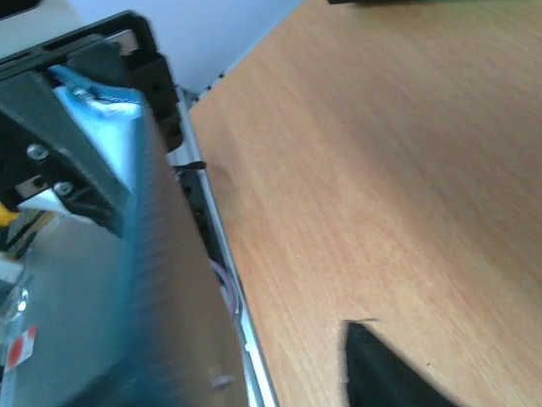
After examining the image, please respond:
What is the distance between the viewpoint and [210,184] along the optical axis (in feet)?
1.696

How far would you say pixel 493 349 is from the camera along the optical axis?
0.851 ft

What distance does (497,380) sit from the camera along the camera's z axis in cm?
25.1

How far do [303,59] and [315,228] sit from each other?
0.247m

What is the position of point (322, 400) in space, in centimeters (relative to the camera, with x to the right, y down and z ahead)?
(4.2, 16.0, 31.2)

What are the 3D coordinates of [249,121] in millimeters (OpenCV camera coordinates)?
(-29, -112, 524)

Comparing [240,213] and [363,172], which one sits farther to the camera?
[240,213]

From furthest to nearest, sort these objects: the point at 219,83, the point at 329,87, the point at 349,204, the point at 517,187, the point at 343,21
the point at 219,83, the point at 343,21, the point at 329,87, the point at 349,204, the point at 517,187

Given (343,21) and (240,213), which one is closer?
(240,213)

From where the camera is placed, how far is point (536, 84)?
1.032ft

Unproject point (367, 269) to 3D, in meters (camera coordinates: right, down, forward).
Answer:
(0.083, 0.057, 0.336)

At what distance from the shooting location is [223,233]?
461 mm

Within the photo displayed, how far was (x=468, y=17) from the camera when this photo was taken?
380 mm

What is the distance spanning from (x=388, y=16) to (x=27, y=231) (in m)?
0.831

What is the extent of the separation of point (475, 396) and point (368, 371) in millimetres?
241

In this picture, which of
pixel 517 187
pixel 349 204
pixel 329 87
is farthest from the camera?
pixel 329 87

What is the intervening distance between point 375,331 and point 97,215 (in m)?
0.239

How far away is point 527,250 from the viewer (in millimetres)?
271

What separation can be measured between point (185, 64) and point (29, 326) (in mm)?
531

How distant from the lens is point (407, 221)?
1.090 ft

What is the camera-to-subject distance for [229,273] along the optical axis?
1.405 feet

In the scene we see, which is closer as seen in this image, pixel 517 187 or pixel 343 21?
pixel 517 187

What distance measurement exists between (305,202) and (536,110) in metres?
0.212
